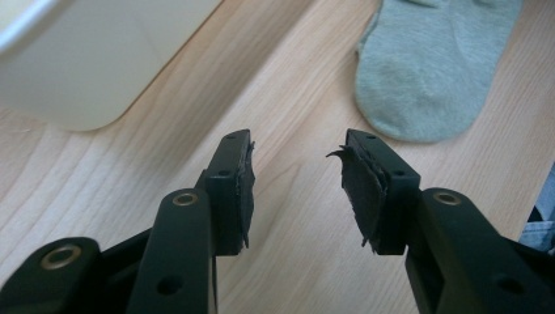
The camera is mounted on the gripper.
less depth (point <360, 219> vs point <364, 275>):
point <360, 219>
point <428, 232> camera distance (inches):
2.7
estimated depth of point <347, 21> (inches):
6.9
d(point <347, 21>, point <428, 232>) (inches):
5.8
camera depth of point <145, 228> (inches):
5.5
point <466, 102> camera range (inches):
6.2
point <392, 117> observed depth (inches):
6.1
measured distance point <466, 102> to point <364, 275> (inches):
4.4
